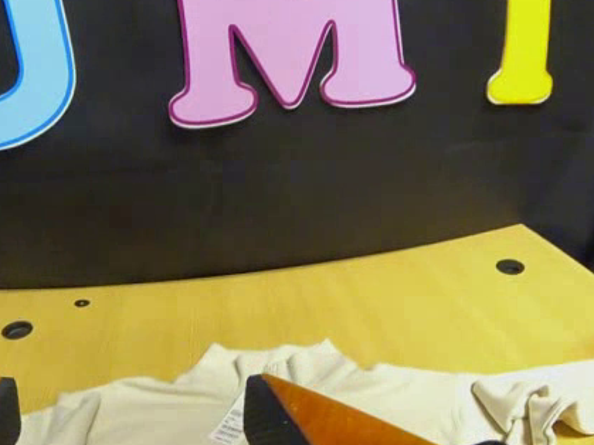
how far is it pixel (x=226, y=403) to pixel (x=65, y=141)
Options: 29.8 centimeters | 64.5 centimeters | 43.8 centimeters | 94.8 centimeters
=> 43.8 centimeters
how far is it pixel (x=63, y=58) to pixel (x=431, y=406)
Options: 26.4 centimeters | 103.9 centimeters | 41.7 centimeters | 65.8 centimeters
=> 65.8 centimeters
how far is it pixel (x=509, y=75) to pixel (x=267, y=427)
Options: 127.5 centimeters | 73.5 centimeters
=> 73.5 centimeters
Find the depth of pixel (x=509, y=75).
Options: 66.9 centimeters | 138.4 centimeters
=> 66.9 centimeters
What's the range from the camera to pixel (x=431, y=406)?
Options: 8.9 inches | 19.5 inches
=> 19.5 inches
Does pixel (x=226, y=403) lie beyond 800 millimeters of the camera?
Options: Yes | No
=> No
